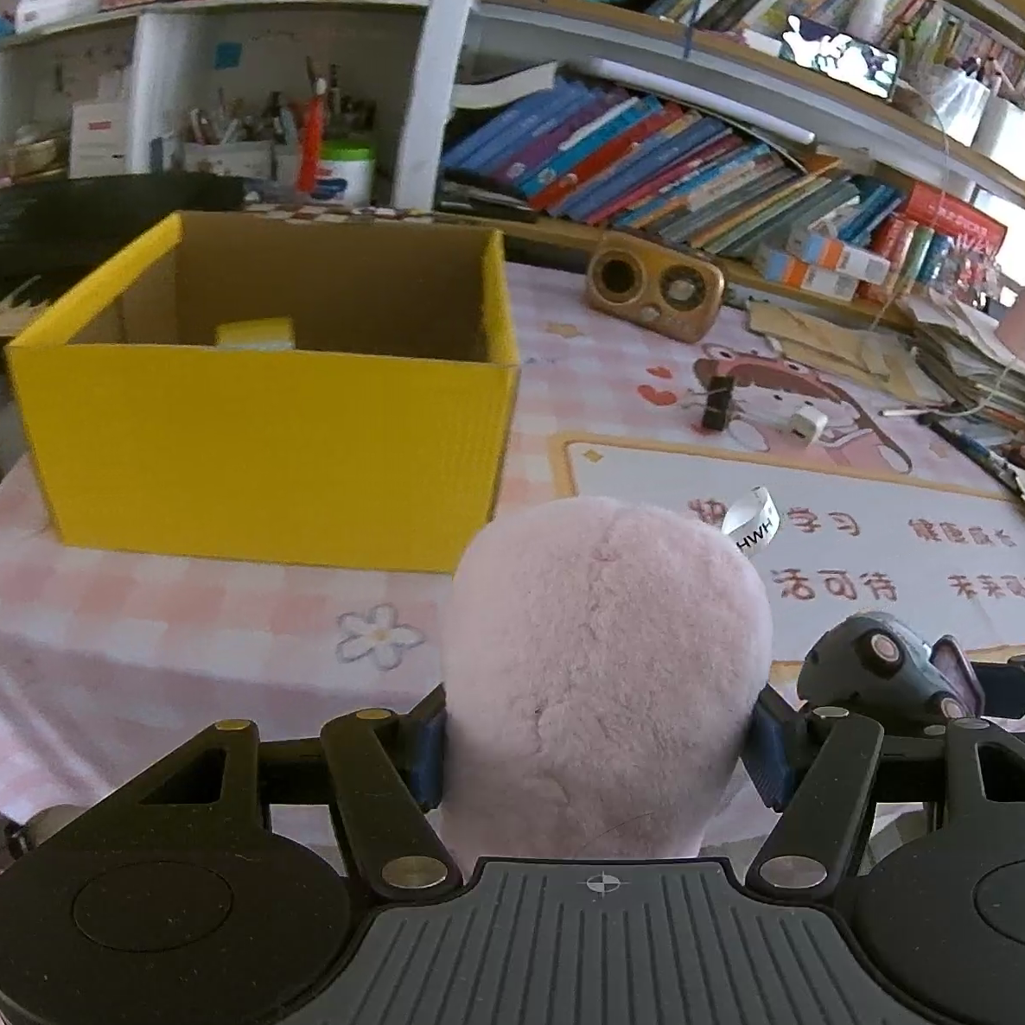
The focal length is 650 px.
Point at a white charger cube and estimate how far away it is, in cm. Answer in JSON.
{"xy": [808, 420], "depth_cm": 51.1}
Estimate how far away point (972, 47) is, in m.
0.60
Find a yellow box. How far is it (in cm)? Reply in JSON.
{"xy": [356, 448], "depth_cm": 25.6}
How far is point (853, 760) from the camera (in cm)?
8.2
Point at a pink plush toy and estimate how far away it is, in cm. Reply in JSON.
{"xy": [606, 642], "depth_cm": 10.5}
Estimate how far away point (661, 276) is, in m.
0.60
